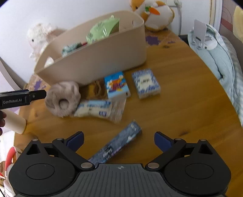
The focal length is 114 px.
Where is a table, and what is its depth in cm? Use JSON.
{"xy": [174, 114], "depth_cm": 20.6}
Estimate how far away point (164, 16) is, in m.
0.290
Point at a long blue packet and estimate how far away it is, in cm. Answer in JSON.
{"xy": [117, 147], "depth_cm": 18.0}
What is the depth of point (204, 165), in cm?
4.7
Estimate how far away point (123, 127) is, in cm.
22.1
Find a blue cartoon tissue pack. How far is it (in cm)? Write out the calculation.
Position in the image: (117, 84)
Edges: (106, 89), (126, 83)
Size in the image = sqrt((126 - 106)^2 + (89 - 83)^2) = 21 px
Real size ≈ 4.7 cm
Depth = focal length * real size / size in the image = 114 * 4.7 / 21 = 25.5 cm
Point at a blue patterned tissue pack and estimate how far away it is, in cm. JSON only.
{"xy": [145, 83], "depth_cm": 22.8}
